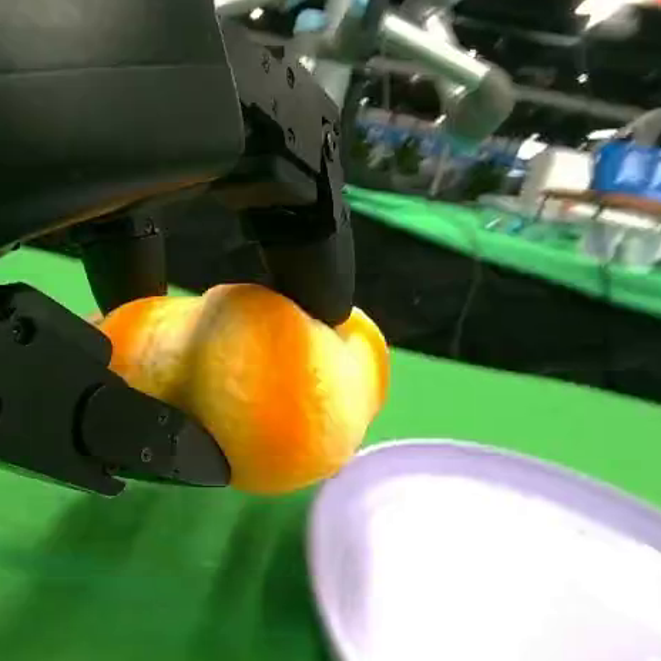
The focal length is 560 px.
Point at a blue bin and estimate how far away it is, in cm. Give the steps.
Position in the image: (628, 168)
Edge pixels: (646, 196), (654, 148)
Apparent size = √((654 - 646)² + (196 - 148)²) = 49 px
Physical size ≈ 7.0 cm
Depth = focal length × physical size / apparent size = 560 × 7.0 / 49 = 80.0 cm
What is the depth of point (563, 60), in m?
5.253
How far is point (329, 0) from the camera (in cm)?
145.5
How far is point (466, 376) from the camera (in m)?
0.468
